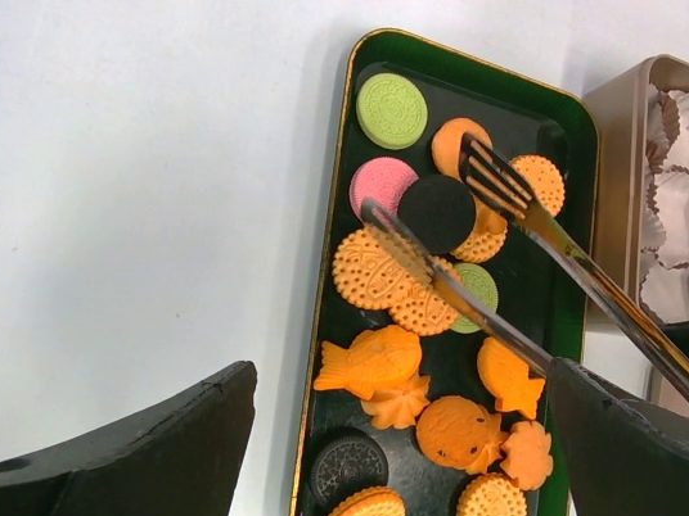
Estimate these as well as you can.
Input: In an image editor, if I drag the gripper horizontally until it overlaps the orange cookie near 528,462, which direction, left or right, do I drag?
Output: Right.
Input: If the orange cookie were moved across to the opposite side of the gripper, which way would it go in the image, right or left?
Output: Left.
Input: Were the tray near 526,116 exchanged with an item placed at the very middle of the picture, in which direction, left or right, would the tray near 526,116 be carried?
Output: Left.
